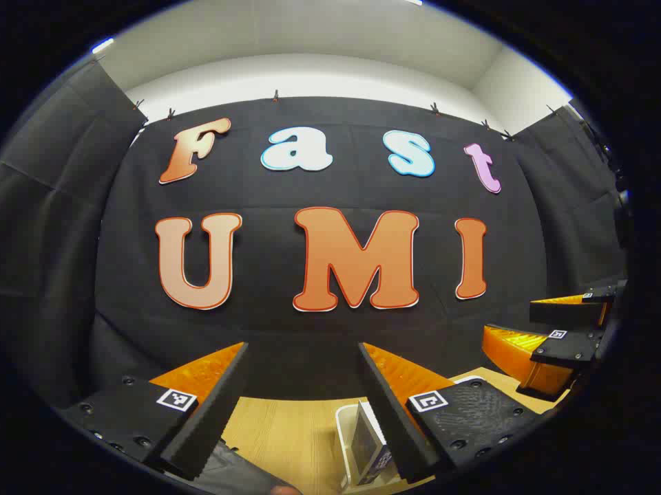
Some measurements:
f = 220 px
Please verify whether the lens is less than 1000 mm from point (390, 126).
Yes.

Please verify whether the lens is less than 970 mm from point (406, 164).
Yes.

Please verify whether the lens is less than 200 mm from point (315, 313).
No.

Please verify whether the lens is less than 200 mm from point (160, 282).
No.

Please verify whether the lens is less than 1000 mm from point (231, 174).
Yes.

